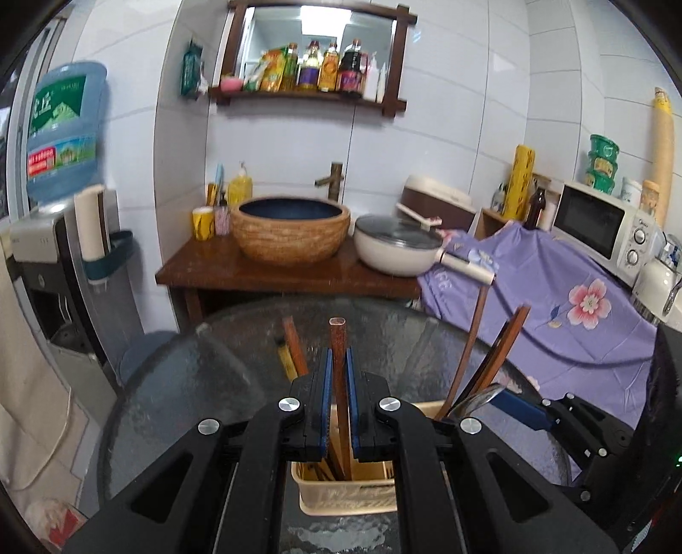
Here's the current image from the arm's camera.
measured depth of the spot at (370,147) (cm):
95.2
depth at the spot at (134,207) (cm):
57.5
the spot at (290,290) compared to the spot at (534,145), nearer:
spot at (290,290)
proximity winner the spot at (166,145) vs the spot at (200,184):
spot at (166,145)
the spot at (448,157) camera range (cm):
99.4
